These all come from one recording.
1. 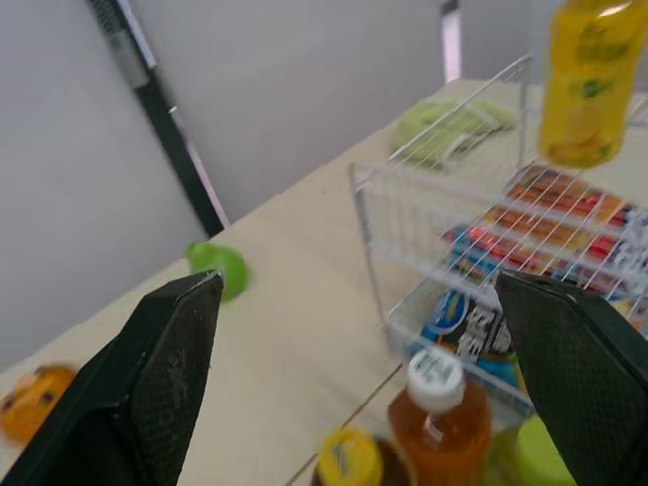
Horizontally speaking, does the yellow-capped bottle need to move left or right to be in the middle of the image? left
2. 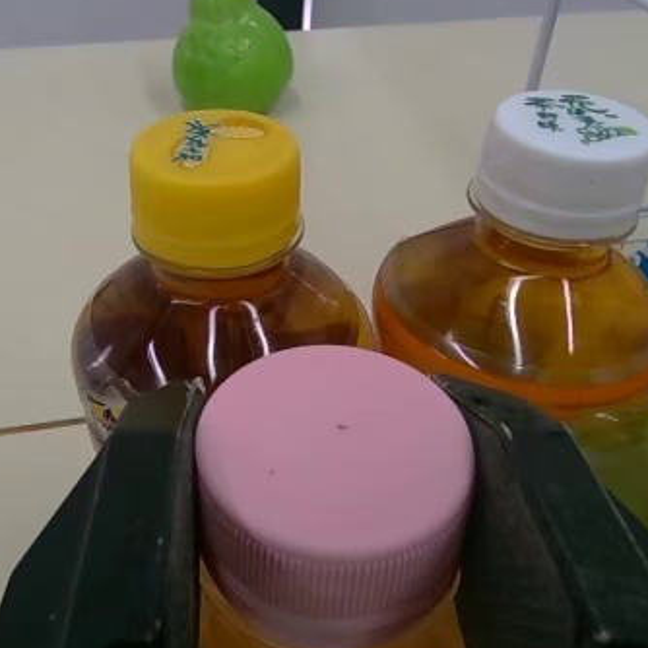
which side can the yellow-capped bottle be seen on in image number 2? left
